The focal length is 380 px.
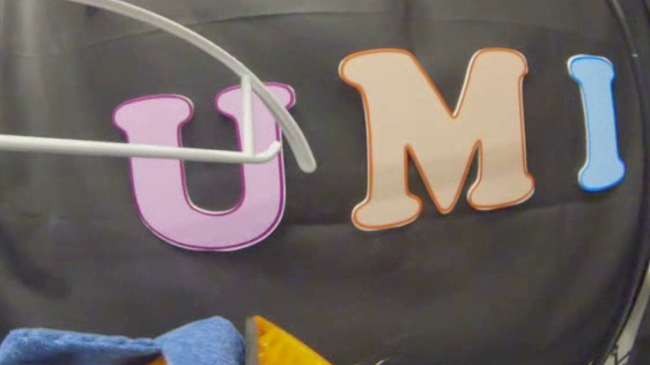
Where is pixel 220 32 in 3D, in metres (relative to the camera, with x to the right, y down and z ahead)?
(-0.168, -0.292, 0.567)

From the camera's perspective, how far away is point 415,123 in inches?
23.16

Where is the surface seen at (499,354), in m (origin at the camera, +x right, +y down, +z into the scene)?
(0.385, 0.394, 0.633)

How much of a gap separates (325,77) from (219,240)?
354 mm

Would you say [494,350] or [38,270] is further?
[494,350]

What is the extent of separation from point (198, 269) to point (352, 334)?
302mm

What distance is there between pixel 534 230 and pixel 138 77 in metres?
0.81

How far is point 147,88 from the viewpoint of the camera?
0.57 m

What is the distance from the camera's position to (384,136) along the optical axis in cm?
58.7

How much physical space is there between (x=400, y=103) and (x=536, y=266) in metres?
0.45

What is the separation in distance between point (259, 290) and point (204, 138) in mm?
310

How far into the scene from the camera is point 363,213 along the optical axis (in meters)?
0.60

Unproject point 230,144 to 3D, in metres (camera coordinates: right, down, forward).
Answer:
(-0.155, -0.071, 0.595)

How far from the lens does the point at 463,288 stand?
0.63 metres

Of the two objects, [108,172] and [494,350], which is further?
[494,350]

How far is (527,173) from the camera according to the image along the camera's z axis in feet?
2.05

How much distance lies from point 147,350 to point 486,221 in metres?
0.64

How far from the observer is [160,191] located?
1.919 ft

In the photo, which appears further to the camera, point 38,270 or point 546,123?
point 546,123

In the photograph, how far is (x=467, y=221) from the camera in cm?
62.6

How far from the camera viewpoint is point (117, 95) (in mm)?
566
